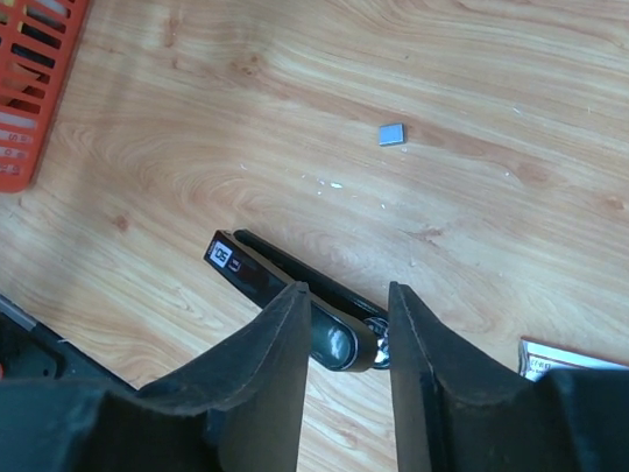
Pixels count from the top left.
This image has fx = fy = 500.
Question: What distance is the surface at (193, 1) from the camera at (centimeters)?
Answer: ~42.5 cm.

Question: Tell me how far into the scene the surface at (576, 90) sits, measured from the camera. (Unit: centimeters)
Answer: ~29.1 cm.

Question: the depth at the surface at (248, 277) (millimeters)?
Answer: ~322 mm.

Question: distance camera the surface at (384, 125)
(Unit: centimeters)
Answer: ~34.2 cm.

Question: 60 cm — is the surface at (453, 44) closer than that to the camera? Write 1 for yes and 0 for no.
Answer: 1

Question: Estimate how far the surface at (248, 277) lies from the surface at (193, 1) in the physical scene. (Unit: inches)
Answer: ~9.9 in.

